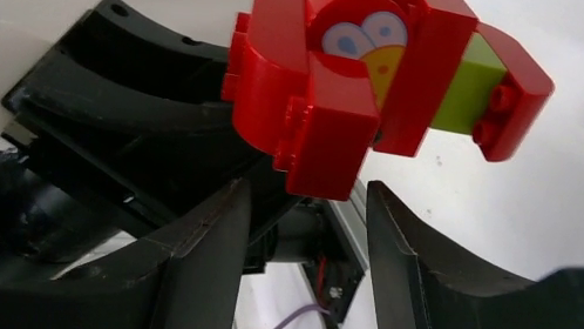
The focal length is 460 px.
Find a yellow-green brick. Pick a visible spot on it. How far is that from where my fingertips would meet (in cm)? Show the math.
Where the fingertips would meet: pixel (306, 190), depth ≈ 14.9 cm
Yellow-green brick: pixel (480, 74), depth ≈ 17.0 cm
Ahead = object depth - fingertip depth = 17.0 - 14.9 = 2.1 cm
Right of the fingertips ≈ 6.3 cm
Down from the fingertips ≈ -4.0 cm
Distance = √(ahead² + right² + down²) = √(2.1² + 6.3² + (-4.0)²) = 7.8 cm
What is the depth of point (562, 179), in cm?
25.7
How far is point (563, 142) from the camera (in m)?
0.259
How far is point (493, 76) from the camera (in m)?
0.171
